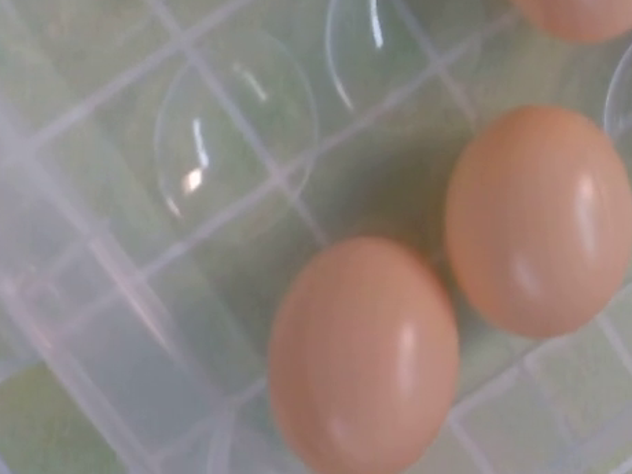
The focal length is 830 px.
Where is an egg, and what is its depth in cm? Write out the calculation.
Pixel: (540, 219)
Endpoints: (539, 106), (539, 338)
Span in pixels = 338 - 106 = 232 px
Actual span ≈ 5.0 cm
Depth = focal length * actual span / span in pixels = 830 * 5.0 / 232 = 17.9 cm
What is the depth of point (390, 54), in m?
0.202
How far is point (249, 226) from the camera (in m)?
0.203
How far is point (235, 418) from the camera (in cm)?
21.4
